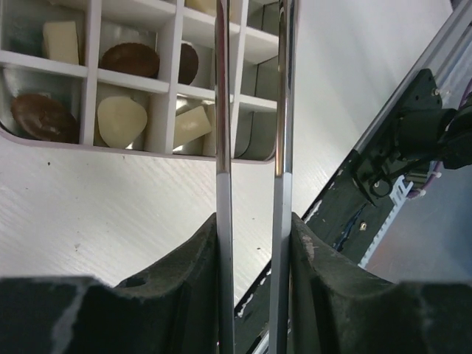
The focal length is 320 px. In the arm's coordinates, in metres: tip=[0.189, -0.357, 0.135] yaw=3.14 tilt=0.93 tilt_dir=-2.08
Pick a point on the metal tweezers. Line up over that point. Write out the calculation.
Metal tweezers: at (282, 184)
Going straight down, the gripper lands at: (168, 188)
Offset right in the picture ~ -0.011 m (as if seen from straight overhead; perspective puts the point's pixel right of the landing spot)
Offset up in the picture ~ 0.020 m
Picture right, in the arm's axes = (cos(yaw), sin(yaw)) = (cos(3.14), sin(3.14)) = (-1.000, 0.002)
Picture up, in the arm's axes = (-sin(yaw), cos(yaw)) = (-0.002, -1.000)
Move = offset right * picture right + offset up * picture up = -0.011 * (-1.000, 0.002) + 0.020 * (-0.002, -1.000) = (0.011, -0.020) m
Target = tip + move = (0.189, -0.357) + (0.011, -0.020) = (0.200, -0.377) m
Distance to move = sqrt(0.011**2 + (-0.020)**2) = 0.023 m
Already lined up (within 0.02 m)? 0.023 >= 0.02, so no
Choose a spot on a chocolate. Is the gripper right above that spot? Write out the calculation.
Chocolate: at (130, 58)
Going straight down, the gripper lands at: (168, 188)
Offset right in the picture ~ -0.030 m
Offset up in the picture ~ 0.090 m
Picture right, in the arm's axes = (cos(yaw), sin(yaw)) = (cos(3.14), sin(3.14)) = (-1.000, 0.002)
Picture up, in the arm's axes = (-sin(yaw), cos(yaw)) = (-0.002, -1.000)
Move = offset right * picture right + offset up * picture up = -0.030 * (-1.000, 0.002) + 0.090 * (-0.002, -1.000) = (0.030, -0.090) m
Target = tip + move = (0.189, -0.357) + (0.030, -0.090) = (0.219, -0.447) m
Distance to move = sqrt(0.030**2 + (-0.090)**2) = 0.095 m
Lined up (within 0.02 m)? 0.095 >= 0.02, so no
